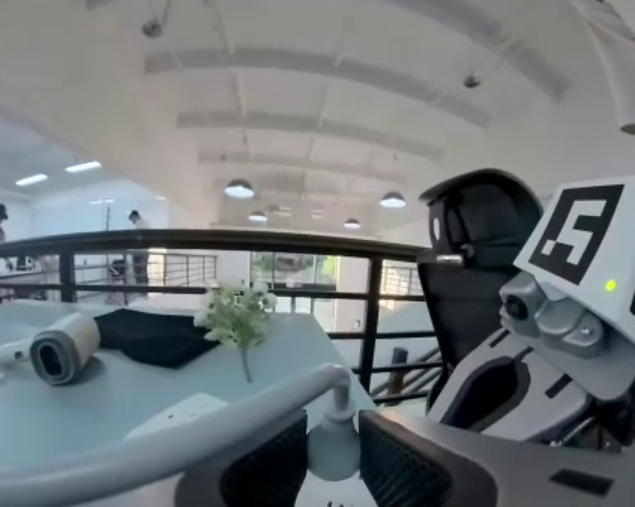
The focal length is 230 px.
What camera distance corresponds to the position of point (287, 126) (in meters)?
4.419

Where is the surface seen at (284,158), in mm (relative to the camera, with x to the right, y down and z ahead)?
(-770, -2238, 5252)

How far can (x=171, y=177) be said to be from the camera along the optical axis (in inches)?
170.40

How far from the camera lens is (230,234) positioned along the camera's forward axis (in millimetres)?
858

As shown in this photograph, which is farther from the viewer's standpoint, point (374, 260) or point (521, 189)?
point (374, 260)

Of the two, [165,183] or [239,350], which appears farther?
[165,183]

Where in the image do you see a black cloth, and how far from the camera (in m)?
[155, 336], 0.337 m

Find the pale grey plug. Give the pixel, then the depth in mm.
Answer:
(332, 446), 73 mm

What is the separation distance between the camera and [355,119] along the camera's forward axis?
4.133 m

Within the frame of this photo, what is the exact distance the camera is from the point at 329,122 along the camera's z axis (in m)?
4.280

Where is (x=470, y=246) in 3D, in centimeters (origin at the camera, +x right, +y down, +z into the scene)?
(32.4, -2.5, 43.0)

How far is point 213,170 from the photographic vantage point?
5.375 metres

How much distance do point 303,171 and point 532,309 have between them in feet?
19.678

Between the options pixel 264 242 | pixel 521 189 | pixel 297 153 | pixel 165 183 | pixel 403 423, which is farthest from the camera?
pixel 297 153

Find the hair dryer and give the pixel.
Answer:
(65,347)

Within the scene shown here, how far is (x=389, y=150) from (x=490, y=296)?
524.6 cm

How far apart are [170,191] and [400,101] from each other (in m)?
4.649

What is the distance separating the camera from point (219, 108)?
381.6cm

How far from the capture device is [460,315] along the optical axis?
51.0cm

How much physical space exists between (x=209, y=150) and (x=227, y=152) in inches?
16.05
